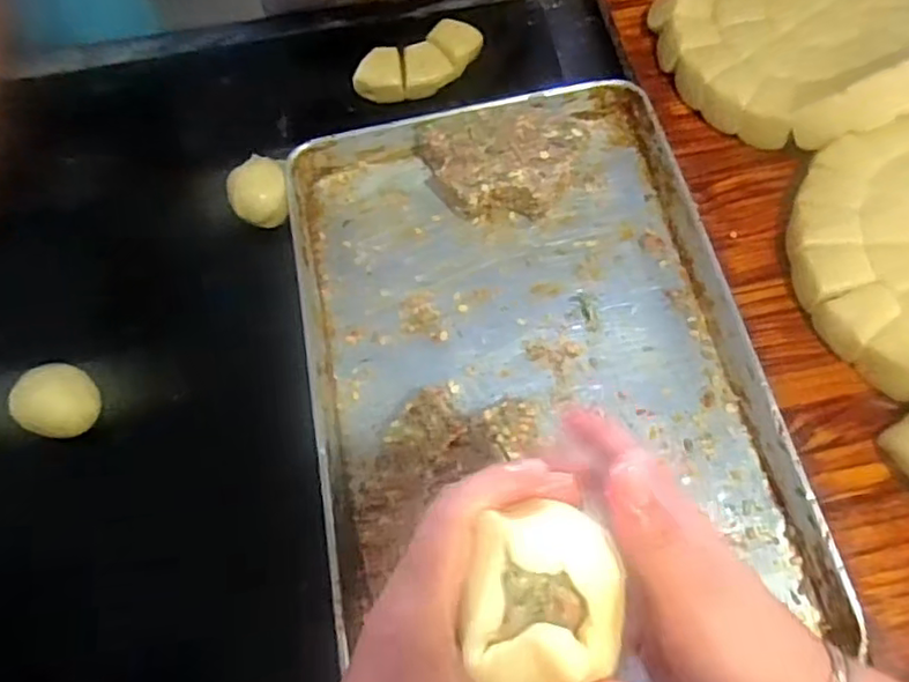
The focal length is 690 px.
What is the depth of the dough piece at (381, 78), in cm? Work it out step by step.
Edges: (379, 46), (379, 103)
True size: about 6.9 cm
Size in pixels = 103 - 46 = 57 px
Depth = focal length * true size / size in pixels = 690 * 6.9 / 57 = 83.5 cm
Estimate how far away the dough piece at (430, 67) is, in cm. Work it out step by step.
Edges: (426, 40), (426, 97)
True size: about 6.9 cm
Size in pixels = 97 - 40 = 57 px
Depth = focal length * true size / size in pixels = 690 * 6.9 / 57 = 83.5 cm
